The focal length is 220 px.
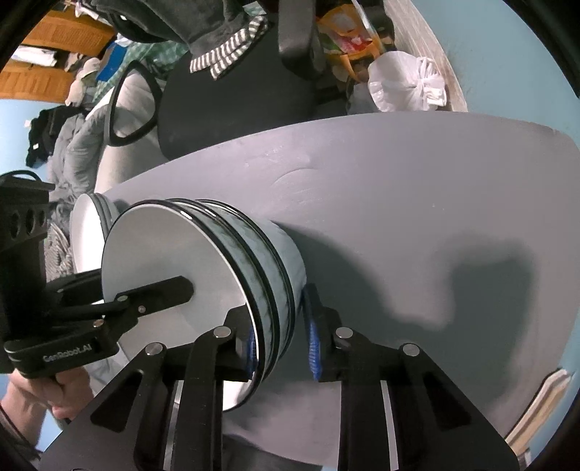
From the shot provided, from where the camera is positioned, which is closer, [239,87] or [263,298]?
[263,298]

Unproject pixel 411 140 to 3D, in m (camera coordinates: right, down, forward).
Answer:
(0.082, -0.059, 0.113)

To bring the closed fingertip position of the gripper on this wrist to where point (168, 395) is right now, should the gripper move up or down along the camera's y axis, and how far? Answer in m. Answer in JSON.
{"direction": "down", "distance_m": 0.019}

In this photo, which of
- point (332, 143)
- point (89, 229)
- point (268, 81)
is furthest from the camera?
point (268, 81)

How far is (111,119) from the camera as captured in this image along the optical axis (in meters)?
0.394

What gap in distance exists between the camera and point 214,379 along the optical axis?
57mm

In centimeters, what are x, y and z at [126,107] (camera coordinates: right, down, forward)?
(-69.3, -57.7, 70.0)

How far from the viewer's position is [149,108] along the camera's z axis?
0.797 meters

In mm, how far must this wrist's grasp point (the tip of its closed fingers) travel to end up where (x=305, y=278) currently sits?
22

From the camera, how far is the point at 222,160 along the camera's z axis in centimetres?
17.2

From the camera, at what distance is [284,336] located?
3.96 inches

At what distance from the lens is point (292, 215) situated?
0.500 feet

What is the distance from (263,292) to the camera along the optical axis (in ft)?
0.294

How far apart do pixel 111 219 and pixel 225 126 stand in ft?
1.045

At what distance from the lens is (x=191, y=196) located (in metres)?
0.189

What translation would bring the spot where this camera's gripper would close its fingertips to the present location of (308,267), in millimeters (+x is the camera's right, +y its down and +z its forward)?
(18, -15, 22)

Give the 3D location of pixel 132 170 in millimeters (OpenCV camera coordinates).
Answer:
(-638, -281, 783)

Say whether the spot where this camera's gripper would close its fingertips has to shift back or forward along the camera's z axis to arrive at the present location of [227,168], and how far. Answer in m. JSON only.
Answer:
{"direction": "forward", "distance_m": 0.042}

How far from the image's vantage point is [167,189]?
0.203 meters

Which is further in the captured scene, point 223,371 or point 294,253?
point 294,253

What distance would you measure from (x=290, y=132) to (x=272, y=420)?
0.281 metres

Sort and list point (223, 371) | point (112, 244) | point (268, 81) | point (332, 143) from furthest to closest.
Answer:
point (268, 81), point (332, 143), point (112, 244), point (223, 371)

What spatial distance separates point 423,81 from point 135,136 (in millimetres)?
722

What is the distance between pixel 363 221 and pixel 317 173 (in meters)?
0.043

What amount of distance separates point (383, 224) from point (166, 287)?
0.480ft

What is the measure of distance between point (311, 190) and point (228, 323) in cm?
9.7
